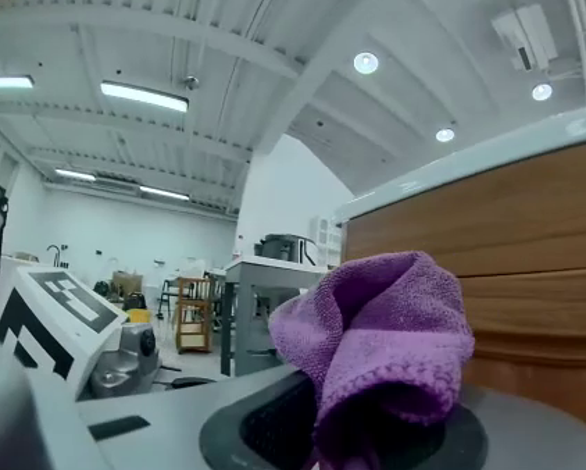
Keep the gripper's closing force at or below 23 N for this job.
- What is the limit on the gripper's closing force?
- 23 N
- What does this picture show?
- A wide-angle view of a workshop-like room with a crumpled purple cloth in the foreground, a wooden panel to the right, and tables and a wooden rack in the background.
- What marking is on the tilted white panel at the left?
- It has bold black blocky shapes, like a printed square marker.
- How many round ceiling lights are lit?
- There are three round ceiling lights lit.
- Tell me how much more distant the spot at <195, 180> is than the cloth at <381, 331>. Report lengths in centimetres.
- 483 centimetres
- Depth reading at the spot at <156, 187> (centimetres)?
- 462 centimetres
